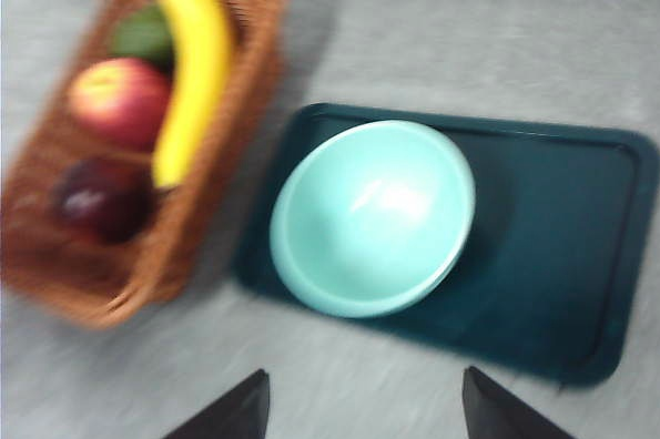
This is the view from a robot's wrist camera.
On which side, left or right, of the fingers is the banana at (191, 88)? Left
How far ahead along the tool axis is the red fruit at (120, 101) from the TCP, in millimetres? Roughly 303 mm
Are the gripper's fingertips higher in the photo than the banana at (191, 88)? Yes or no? No
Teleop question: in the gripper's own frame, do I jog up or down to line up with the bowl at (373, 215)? Down
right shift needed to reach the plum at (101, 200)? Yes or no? No
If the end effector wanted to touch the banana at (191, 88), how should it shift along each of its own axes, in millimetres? 131 mm to the left, 59 mm up and 300 mm forward
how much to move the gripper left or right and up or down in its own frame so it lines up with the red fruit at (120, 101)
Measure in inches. 7.4 in to the left and 1.9 in up
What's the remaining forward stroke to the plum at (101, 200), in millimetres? Roughly 263 mm
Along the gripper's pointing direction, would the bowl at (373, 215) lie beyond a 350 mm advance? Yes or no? No
